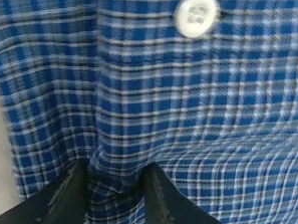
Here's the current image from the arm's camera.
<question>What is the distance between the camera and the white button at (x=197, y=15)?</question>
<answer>12.8 centimetres.</answer>
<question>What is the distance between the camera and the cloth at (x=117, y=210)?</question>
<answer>15.2 centimetres.</answer>
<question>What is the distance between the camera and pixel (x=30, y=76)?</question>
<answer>12.8 centimetres.</answer>
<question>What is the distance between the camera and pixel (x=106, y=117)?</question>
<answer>13.3 centimetres.</answer>
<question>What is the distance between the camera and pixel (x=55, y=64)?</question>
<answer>13.1 centimetres.</answer>
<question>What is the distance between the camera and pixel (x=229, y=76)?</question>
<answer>13.8 centimetres.</answer>
